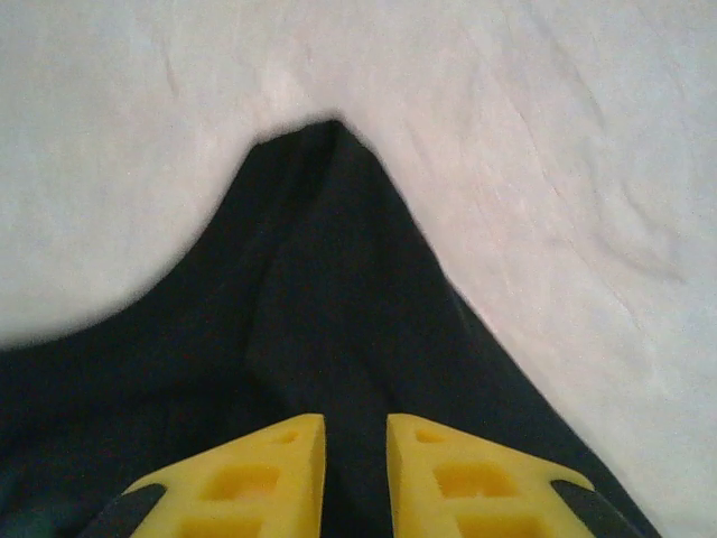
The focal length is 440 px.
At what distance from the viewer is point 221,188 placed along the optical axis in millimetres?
189

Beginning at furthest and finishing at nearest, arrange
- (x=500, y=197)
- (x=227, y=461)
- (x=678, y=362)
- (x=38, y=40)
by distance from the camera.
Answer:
(x=678, y=362), (x=500, y=197), (x=38, y=40), (x=227, y=461)

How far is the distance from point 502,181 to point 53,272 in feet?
0.671

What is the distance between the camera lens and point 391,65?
19.6 cm

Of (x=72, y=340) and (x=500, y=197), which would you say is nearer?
(x=72, y=340)

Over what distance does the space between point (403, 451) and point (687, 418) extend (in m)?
0.267

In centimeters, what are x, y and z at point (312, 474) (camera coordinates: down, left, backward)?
(3.2, 0.6, -6.8)

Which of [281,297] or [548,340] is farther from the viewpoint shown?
[548,340]

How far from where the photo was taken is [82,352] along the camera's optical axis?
0.606ft

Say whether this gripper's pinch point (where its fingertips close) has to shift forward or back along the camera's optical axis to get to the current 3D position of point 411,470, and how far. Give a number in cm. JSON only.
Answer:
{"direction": "back", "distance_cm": 2.7}

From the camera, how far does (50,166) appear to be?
6.92 inches

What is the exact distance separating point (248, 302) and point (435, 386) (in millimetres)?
95

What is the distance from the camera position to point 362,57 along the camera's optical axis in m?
0.193

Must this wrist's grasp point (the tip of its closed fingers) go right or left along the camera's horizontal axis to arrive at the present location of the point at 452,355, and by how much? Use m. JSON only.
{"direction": "right", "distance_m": 0.047}

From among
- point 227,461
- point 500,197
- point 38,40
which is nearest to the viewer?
point 227,461

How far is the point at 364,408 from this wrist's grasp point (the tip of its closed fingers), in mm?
116

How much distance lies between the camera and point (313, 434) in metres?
0.078

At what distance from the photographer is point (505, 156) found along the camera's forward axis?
212 millimetres

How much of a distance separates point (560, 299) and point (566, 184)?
0.194 ft

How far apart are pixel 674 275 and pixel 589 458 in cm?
11.2

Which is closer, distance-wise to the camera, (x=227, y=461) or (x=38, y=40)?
(x=227, y=461)

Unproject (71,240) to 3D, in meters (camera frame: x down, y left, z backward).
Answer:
(-0.012, 0.116, -0.181)

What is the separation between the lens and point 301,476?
0.211 feet

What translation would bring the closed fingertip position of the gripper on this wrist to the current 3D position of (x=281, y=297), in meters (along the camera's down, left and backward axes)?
(-0.023, 0.032, -0.104)

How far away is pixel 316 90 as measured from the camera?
0.191 metres

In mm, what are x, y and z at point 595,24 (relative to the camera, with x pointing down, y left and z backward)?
(-120, -118, -212)
